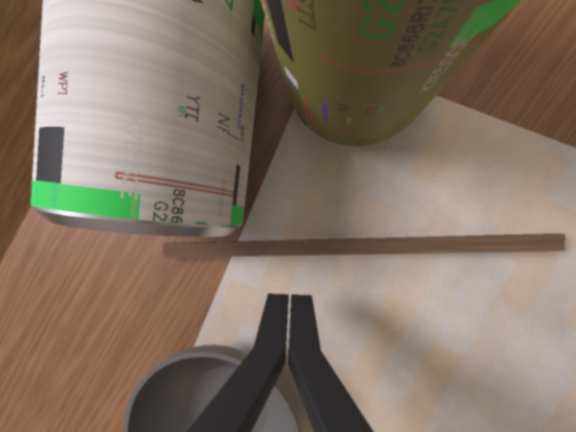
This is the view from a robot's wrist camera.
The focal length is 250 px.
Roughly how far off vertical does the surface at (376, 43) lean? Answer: 0 degrees
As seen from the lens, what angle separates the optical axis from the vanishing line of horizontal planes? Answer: 81 degrees
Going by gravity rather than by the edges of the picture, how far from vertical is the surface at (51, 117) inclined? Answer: 75 degrees
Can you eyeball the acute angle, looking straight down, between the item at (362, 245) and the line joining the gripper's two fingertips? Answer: 4 degrees
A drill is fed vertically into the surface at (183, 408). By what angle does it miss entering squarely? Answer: 26 degrees
